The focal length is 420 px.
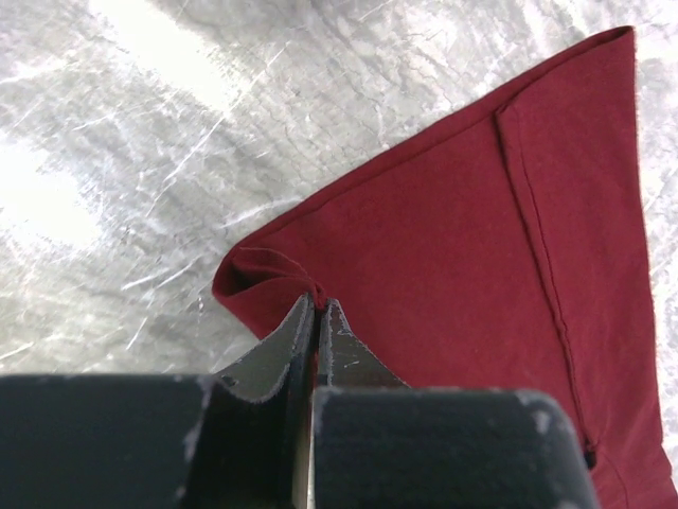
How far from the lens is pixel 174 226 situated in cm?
20.5

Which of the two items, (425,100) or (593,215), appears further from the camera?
(593,215)

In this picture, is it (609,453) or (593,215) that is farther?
(609,453)

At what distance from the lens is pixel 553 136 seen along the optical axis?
0.877 feet

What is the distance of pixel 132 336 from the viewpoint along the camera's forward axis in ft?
0.703

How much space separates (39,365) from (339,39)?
219 millimetres

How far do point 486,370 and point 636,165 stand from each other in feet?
0.603

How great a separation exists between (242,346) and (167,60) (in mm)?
151

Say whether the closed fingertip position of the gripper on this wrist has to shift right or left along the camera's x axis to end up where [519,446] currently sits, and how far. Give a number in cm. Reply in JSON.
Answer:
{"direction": "right", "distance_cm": 1.9}

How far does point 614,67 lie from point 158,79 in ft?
0.876

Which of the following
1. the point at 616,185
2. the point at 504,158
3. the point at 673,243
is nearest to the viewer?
the point at 504,158

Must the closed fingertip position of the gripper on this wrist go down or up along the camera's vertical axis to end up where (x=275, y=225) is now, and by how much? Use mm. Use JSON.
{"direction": "up", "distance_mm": 35}

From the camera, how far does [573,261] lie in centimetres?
31.1

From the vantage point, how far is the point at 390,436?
1.21 inches

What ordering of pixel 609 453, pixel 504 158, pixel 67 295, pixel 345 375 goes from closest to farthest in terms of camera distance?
pixel 345 375, pixel 67 295, pixel 504 158, pixel 609 453

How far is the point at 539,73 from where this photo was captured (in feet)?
0.832

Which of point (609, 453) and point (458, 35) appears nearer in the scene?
point (458, 35)

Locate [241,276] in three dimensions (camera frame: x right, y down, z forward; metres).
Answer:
(-0.048, 0.009, 0.208)

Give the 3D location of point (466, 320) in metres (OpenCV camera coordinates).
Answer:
(0.092, 0.045, 0.295)

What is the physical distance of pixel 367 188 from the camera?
234 mm

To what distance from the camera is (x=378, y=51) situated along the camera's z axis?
0.214 meters

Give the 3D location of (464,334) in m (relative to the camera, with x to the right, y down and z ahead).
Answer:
(0.091, 0.056, 0.298)

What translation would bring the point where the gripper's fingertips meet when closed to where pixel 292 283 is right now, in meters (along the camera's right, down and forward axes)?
(-0.013, -0.006, 0.031)

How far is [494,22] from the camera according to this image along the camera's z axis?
23.3 cm

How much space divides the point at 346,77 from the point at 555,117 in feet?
0.471

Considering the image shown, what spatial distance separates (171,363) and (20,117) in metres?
0.135

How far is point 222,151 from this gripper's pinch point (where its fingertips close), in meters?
0.101
